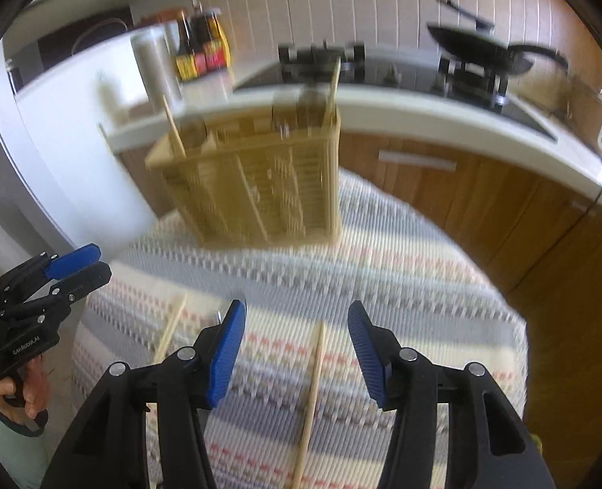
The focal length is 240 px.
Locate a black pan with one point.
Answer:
(481, 51)

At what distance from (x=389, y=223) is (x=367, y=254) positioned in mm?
56

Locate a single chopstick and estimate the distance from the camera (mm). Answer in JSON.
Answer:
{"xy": [310, 407], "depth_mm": 184}

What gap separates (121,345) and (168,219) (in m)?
0.213

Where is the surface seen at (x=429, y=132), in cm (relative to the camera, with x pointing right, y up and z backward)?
(19.9, 17.4, -31.2)

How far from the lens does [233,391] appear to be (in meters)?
0.200

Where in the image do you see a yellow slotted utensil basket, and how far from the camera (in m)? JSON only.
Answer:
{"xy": [255, 189], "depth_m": 0.219}

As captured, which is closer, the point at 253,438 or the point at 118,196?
the point at 253,438

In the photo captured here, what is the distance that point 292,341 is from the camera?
22.7 centimetres

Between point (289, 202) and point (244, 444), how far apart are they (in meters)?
0.241

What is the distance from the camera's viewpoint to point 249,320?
0.803 feet

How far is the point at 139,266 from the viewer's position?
0.308 meters

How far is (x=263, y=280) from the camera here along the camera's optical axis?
27.2 cm

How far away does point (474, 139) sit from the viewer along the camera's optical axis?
0.956 feet

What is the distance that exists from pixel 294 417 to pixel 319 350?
2.73 inches

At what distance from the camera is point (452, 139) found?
0.307 meters

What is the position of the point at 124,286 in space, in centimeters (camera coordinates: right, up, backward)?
(-26.4, -6.1, -29.0)

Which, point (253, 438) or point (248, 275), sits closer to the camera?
point (253, 438)

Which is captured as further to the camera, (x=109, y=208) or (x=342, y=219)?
(x=109, y=208)

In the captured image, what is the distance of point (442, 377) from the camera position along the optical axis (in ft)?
0.210
